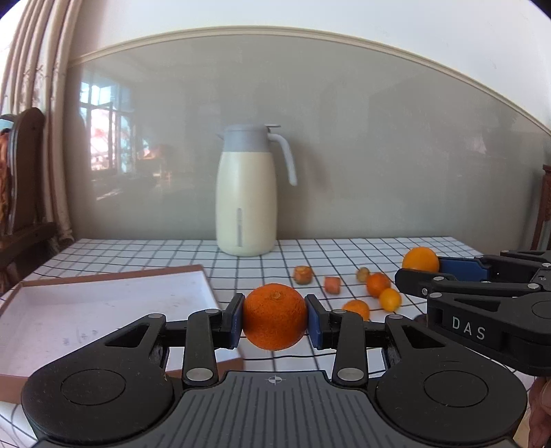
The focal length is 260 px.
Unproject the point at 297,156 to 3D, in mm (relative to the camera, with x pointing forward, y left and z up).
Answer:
(640, -57, 210)

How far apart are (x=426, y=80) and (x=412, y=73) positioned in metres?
0.060

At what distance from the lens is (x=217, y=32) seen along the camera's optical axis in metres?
0.515

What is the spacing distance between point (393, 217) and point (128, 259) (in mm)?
719

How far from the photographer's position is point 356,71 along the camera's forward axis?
1.901 ft

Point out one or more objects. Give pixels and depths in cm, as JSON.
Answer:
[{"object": "grey lid", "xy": [246, 139], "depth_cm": 49.1}, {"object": "white floor", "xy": [86, 310], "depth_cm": 30.6}, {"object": "dimpled orange tangerine", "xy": [274, 322], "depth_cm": 11.7}]

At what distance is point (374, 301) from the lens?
1.280 feet

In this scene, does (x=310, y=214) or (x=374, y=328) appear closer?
(x=374, y=328)

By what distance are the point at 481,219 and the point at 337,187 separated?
0.634 metres

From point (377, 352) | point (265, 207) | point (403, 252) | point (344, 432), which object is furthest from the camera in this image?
point (403, 252)

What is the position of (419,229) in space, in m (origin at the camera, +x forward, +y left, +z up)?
(0.733, -0.463, 0.028)

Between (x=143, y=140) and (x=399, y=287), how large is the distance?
2.219 ft

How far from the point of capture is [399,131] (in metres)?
0.639

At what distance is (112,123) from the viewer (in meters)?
0.562

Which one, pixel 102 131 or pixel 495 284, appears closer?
pixel 495 284

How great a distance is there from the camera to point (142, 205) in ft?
2.103

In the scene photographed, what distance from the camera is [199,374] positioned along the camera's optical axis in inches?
2.39

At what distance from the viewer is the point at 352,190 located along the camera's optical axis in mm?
679
